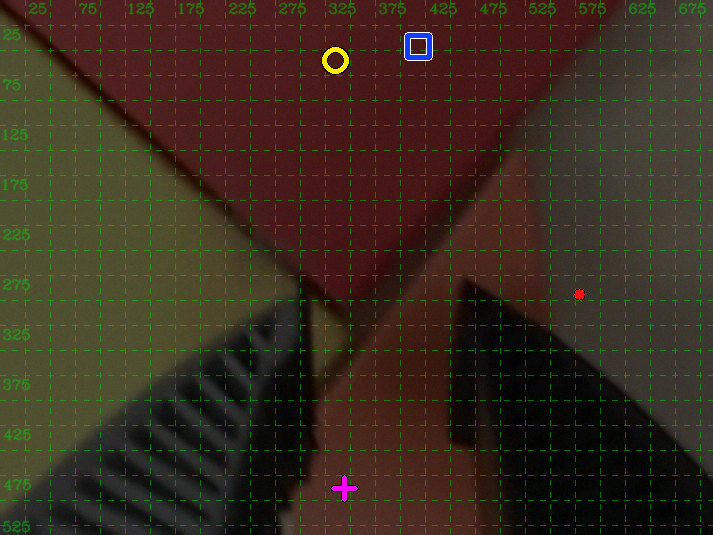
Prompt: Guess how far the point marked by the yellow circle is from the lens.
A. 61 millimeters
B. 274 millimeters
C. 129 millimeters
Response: C

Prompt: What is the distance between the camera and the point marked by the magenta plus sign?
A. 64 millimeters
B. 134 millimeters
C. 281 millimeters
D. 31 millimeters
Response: B

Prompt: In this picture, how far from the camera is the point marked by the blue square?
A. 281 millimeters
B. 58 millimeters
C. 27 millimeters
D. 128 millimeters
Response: D

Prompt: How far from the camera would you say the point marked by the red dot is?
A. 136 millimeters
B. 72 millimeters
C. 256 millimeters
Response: A

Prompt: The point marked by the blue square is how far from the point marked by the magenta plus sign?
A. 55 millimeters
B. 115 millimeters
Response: A

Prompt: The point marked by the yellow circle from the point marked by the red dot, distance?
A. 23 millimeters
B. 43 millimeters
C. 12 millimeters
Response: B

